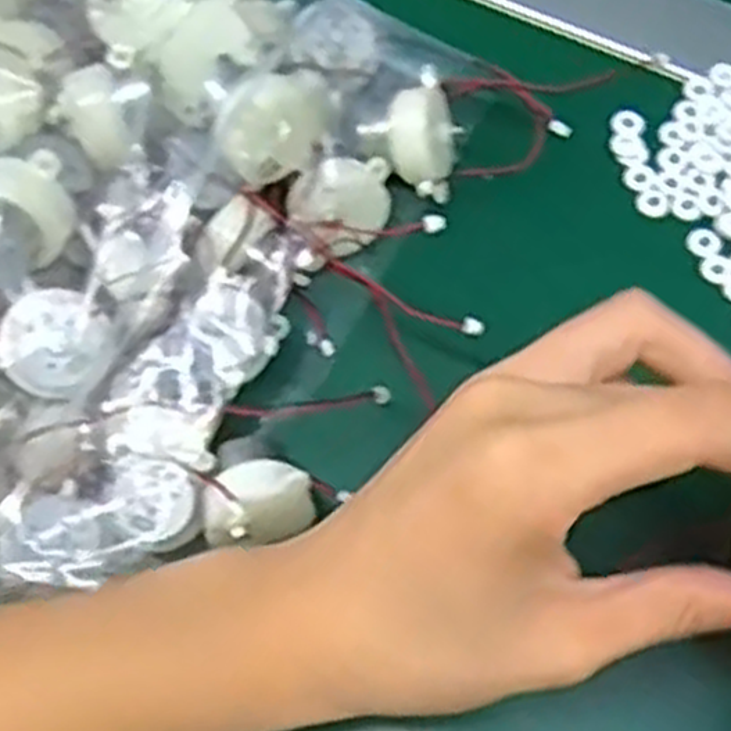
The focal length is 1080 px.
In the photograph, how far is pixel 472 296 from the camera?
362mm

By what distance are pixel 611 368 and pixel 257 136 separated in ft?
0.40

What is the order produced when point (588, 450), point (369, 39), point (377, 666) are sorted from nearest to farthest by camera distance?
point (588, 450), point (377, 666), point (369, 39)

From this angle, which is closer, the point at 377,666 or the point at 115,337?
the point at 377,666

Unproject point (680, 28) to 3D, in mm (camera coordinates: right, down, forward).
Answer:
(152, -162, 512)

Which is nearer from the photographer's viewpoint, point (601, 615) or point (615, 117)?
point (601, 615)

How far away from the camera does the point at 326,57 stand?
1.203ft

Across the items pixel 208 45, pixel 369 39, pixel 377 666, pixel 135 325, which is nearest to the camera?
pixel 377 666

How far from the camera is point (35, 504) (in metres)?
0.31

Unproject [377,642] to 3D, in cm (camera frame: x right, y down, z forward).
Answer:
(0.3, 6.6, 25.5)

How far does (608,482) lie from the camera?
0.23m

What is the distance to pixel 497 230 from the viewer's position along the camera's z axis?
370 millimetres

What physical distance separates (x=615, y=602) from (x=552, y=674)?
24mm

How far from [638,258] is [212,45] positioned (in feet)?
0.51

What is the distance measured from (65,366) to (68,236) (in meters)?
0.04

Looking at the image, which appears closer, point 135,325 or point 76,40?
point 135,325

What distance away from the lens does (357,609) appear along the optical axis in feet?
0.83

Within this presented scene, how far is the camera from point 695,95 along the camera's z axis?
1.257ft

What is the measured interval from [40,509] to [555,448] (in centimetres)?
15.9

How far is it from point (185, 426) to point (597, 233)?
15.7 cm

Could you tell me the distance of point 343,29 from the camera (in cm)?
36.7

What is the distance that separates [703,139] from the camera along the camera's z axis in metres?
0.38

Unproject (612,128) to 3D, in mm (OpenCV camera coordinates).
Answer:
(88, -84, 380)
